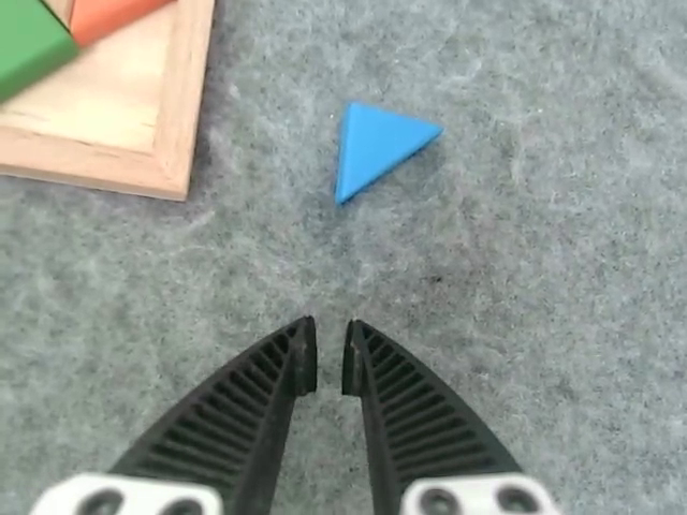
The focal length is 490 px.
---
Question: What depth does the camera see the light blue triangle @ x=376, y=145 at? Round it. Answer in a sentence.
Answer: From where the picture was taken, the light blue triangle @ x=376, y=145 is about 0.17 m away.

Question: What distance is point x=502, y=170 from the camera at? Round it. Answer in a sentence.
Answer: The range from the camera to point x=502, y=170 is 0.19 m.

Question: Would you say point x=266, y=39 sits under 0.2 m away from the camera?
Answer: yes

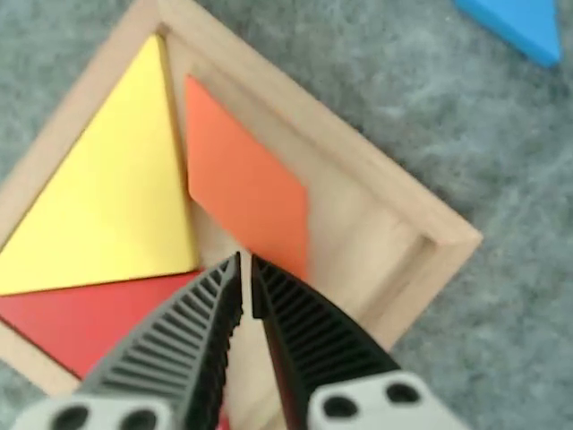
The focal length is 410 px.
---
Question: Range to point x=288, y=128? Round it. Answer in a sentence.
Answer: The z-distance from the camera to point x=288, y=128 is 0.11 m.

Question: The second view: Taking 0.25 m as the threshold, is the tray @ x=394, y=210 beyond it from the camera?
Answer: no

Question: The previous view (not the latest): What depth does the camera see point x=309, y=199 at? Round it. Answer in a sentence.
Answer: Point x=309, y=199 appears at a camera distance of 0.16 m.

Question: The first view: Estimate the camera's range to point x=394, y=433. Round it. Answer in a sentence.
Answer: Looking through the camera, point x=394, y=433 is about 0.09 m away.

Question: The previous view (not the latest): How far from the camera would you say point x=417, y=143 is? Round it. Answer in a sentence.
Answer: Point x=417, y=143 appears at a camera distance of 0.17 m.

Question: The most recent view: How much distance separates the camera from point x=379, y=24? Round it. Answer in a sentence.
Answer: The distance between the lens and point x=379, y=24 is 0.11 m.

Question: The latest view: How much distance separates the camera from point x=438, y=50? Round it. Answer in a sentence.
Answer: Point x=438, y=50 has a depth from the camera of 0.11 m.

